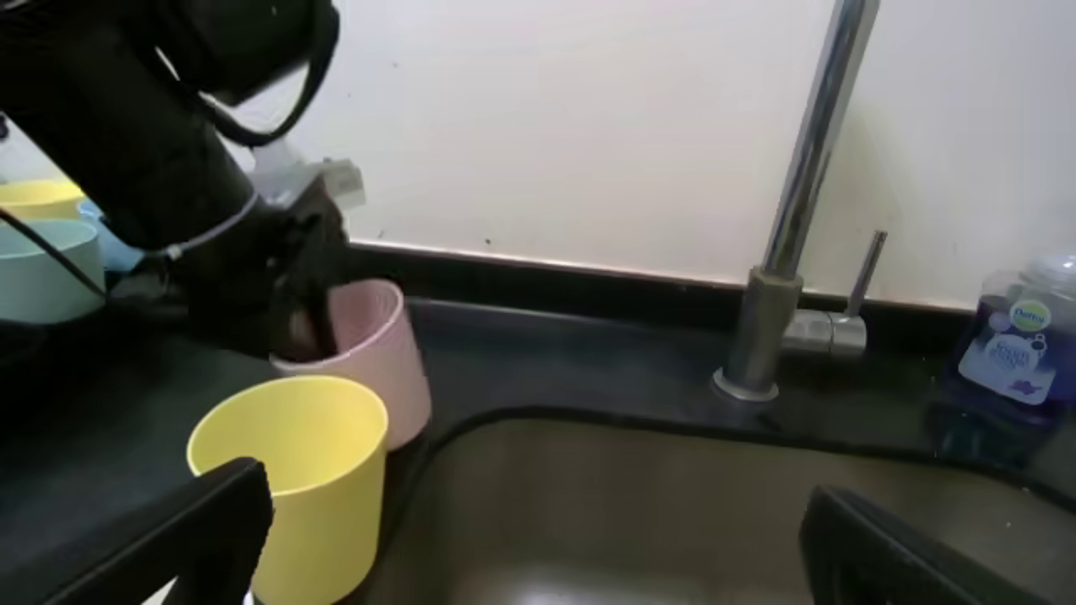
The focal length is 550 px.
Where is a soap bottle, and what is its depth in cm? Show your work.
Position in the image: (1014, 355)
Edge pixels: (1012, 273), (1012, 417)
Apparent size = 417 − 273 = 144 px
Real size ≈ 11.7 cm
Depth = focal length × real size / apparent size = 550 × 11.7 / 144 = 44.7 cm
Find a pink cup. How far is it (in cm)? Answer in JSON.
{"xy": [379, 362], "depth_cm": 29.1}
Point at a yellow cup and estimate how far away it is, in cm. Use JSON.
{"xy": [305, 422], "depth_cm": 26.2}
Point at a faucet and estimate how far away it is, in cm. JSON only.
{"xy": [775, 328], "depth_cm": 39.6}
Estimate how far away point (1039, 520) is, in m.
0.34
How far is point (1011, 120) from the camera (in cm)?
43.6
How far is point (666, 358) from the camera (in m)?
0.46
